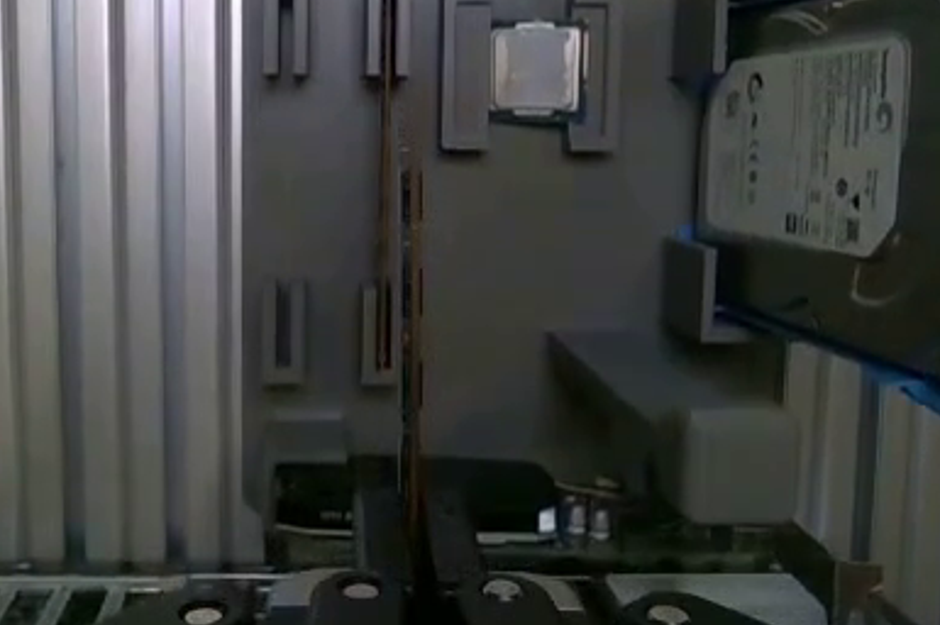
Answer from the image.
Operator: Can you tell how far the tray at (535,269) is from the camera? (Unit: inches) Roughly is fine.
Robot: Around 14 in.
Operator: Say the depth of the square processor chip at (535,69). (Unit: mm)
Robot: That's 349 mm.
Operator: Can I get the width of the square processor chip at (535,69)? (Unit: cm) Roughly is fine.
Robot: About 3 cm.
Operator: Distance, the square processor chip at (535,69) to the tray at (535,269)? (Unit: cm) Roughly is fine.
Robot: 7 cm
